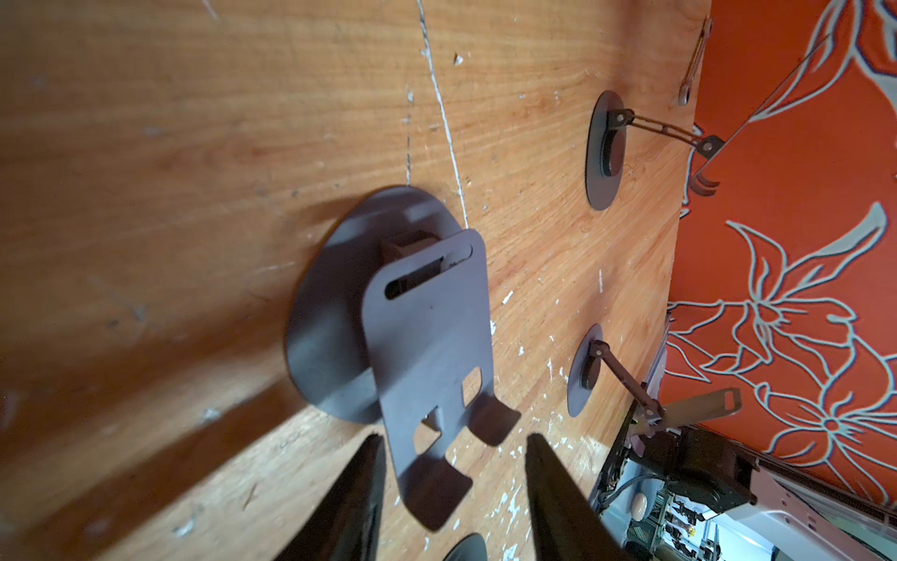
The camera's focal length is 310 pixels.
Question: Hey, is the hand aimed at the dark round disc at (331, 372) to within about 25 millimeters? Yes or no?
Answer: no

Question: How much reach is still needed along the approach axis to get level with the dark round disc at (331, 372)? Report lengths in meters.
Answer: 0.016

